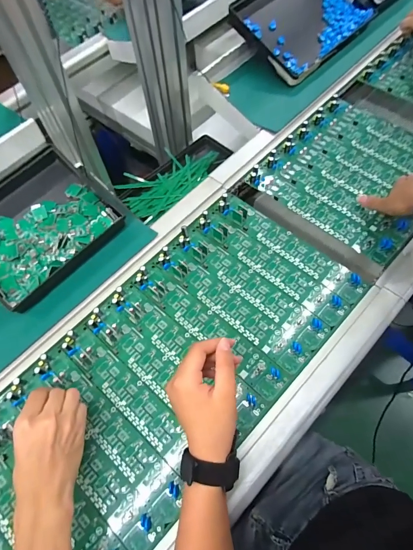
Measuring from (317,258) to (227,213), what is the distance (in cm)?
16.7

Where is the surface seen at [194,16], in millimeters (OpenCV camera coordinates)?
(-30, -578, 839)

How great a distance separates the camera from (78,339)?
446 mm

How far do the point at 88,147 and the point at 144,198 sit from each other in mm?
144

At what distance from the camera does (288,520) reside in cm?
40.4

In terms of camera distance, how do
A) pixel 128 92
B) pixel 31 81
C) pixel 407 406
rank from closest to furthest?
pixel 31 81
pixel 128 92
pixel 407 406

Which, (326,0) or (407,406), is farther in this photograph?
(407,406)

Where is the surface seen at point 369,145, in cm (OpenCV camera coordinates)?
(30.0, -22.7, 63.3)

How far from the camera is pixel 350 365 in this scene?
396 mm

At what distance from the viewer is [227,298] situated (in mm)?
472

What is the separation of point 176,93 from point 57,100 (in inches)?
9.95

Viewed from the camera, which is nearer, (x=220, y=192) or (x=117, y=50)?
(x=220, y=192)

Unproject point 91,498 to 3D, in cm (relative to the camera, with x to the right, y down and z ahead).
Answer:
(-14.2, 27.5, 33.1)

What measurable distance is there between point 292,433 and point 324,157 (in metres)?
0.495

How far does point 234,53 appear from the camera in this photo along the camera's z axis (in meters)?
0.734

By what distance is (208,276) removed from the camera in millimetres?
496

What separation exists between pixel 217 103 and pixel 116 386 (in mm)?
579

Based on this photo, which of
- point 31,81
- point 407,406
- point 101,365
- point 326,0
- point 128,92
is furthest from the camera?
point 407,406

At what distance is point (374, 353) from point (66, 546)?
1060 millimetres

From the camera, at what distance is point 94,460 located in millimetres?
355

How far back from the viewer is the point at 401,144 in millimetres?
631

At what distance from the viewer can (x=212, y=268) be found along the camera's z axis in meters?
0.502

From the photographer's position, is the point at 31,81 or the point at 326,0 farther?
the point at 326,0
